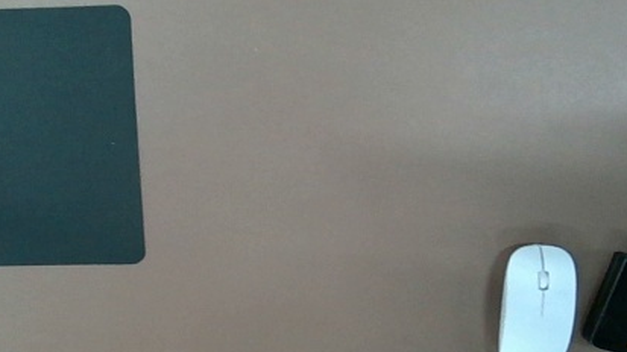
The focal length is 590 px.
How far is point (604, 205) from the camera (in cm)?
48.3
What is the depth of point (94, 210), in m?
0.49
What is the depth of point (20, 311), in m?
0.51
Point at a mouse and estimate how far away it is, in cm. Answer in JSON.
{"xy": [538, 305], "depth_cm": 47.8}
